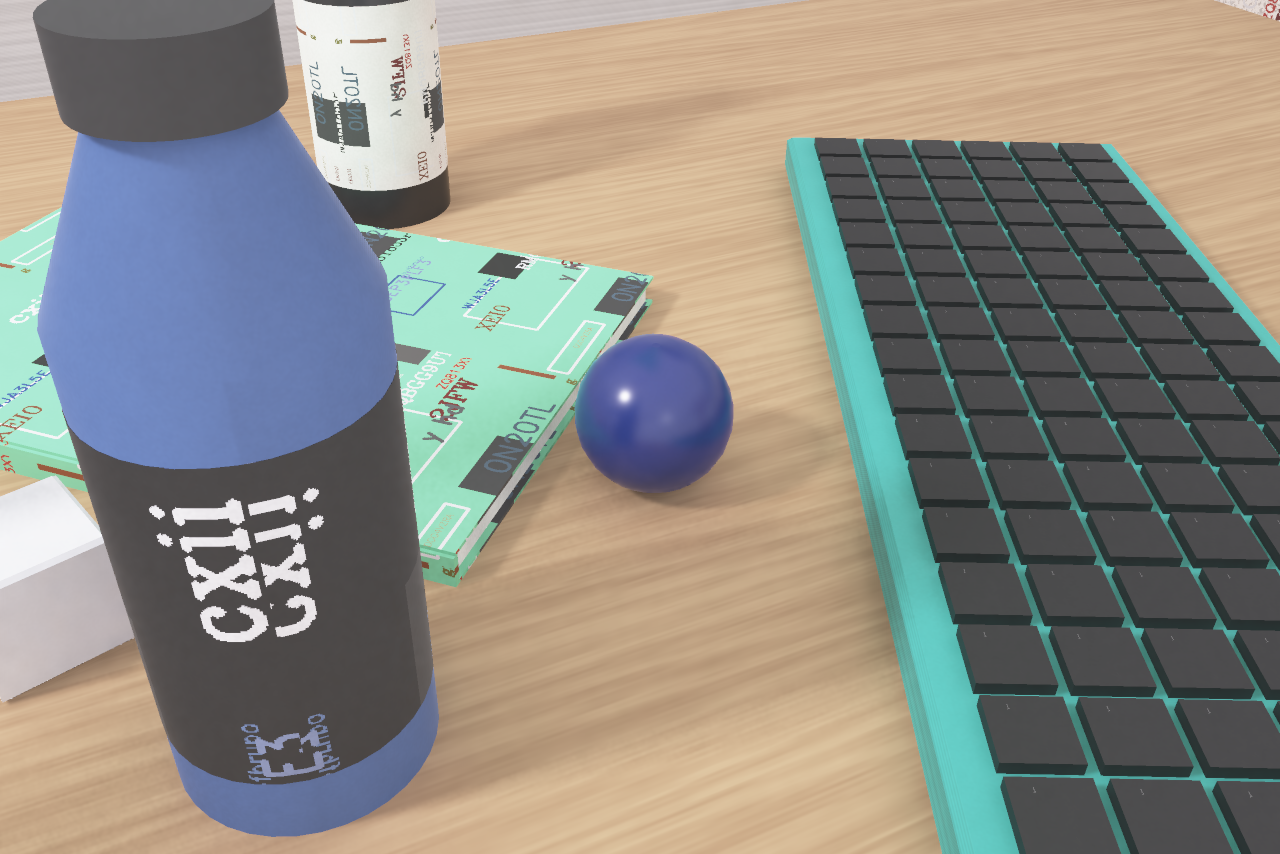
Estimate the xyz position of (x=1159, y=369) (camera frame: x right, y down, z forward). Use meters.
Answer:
(0.142, -0.016, 0.322)

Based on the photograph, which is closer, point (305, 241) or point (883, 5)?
point (305, 241)

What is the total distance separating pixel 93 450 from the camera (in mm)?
171

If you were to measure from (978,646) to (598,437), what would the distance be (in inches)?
3.92

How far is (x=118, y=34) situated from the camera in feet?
0.474

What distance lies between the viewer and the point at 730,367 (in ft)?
1.153

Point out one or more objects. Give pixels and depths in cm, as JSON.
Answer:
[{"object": "ball", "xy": [654, 413], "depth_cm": 27.5}, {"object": "bottle", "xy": [236, 415], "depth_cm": 16.4}]

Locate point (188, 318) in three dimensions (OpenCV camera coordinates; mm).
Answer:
(-61, -15, 158)

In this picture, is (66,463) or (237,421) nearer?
(237,421)

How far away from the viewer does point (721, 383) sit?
28.6cm

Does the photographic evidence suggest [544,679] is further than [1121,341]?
No

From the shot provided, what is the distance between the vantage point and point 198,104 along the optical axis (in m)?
0.150

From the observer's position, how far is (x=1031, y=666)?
0.231 metres

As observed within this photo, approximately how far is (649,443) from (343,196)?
19.8 centimetres

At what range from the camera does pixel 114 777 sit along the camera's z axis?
22.6 centimetres

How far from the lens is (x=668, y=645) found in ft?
0.845

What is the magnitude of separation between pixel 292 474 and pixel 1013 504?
0.564 ft

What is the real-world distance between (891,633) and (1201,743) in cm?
6.7
